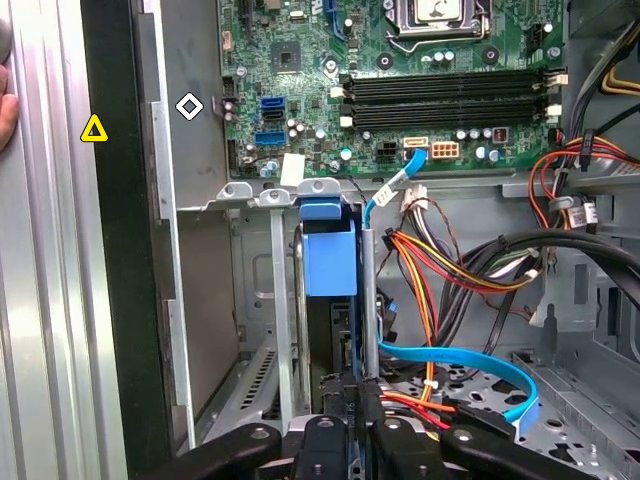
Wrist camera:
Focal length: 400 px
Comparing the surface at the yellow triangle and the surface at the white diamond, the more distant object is the surface at the white diamond.
